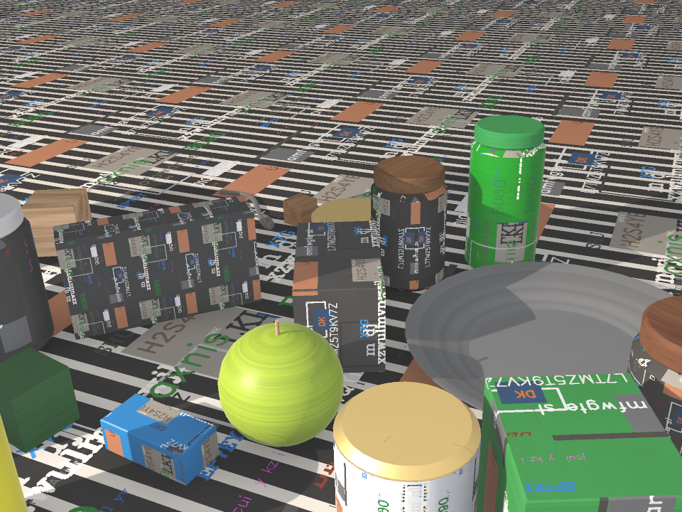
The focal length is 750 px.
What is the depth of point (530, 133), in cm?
64.3
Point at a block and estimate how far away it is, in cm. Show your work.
Pixel: (35, 398)
Edge pixels: (24, 350), (46, 439)
Size in pixels = sqrt((46 - 24)^2 + (439 - 350)^2) = 92 px
True size: about 6.6 cm
Depth = focal length * true size / size in pixels = 750 * 6.6 / 92 = 53.8 cm
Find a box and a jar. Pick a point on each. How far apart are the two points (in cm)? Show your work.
Box: pixel (158, 264), depth: about 62.4 cm
Jar: pixel (410, 220), depth: about 64.6 cm
Difference across the image: about 21.6 cm
Depth difference = 64.6 - 62.4 = 2.2 cm
Distance = sqrt(difference across the image^2 + depth difference^2) = sqrt(21.6^2 + 2.2^2) = 21.7 cm
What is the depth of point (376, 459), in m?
0.31
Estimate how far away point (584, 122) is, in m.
1.14
